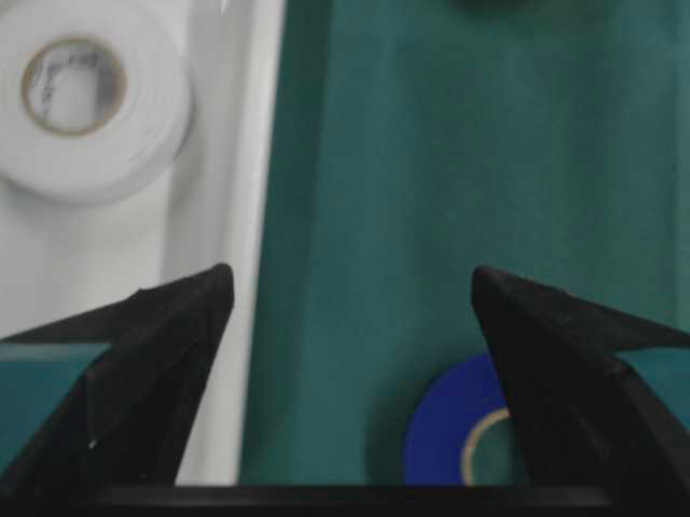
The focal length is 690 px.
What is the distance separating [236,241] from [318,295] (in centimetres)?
5.1

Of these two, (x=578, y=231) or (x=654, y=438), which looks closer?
(x=654, y=438)

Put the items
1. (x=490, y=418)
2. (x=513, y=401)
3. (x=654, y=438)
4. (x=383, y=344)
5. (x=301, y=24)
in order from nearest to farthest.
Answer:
(x=654, y=438) < (x=513, y=401) < (x=490, y=418) < (x=383, y=344) < (x=301, y=24)

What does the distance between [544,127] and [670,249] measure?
0.064 meters

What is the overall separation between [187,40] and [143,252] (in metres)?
0.084

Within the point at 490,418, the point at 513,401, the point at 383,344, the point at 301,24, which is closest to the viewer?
the point at 513,401

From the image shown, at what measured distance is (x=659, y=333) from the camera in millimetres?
109

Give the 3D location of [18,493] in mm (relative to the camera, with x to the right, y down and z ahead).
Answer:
(-40, 30, 86)

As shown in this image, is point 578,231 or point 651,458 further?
point 578,231

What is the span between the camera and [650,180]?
10.08 inches

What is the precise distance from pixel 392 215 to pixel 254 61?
0.076 meters

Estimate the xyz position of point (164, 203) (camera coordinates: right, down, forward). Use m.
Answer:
(-0.063, -0.019, 0.254)

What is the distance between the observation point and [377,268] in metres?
0.252

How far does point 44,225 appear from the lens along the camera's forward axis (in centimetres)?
25.3

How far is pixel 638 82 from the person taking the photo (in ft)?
0.861

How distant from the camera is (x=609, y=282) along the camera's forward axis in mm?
250

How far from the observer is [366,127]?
0.261 metres

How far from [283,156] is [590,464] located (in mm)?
169

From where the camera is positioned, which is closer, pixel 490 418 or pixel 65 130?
pixel 490 418

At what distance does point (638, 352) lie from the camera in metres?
0.100

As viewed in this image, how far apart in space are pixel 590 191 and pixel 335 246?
9.7 centimetres

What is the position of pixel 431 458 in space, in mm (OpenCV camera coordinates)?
(32, 66, 222)

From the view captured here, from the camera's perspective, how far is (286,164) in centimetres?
25.8
